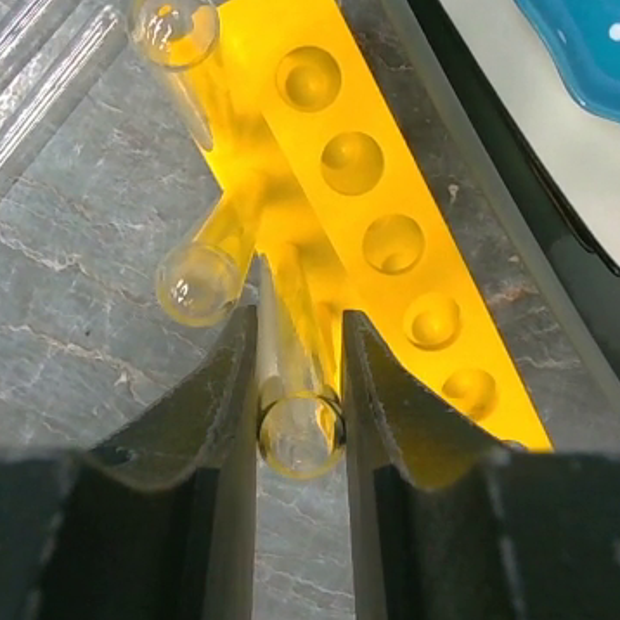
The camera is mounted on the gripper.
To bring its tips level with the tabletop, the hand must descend 17.9 centimeters.
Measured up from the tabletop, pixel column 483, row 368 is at 9.1 centimeters.
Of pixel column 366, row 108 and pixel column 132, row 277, pixel column 132, row 277 is lower.
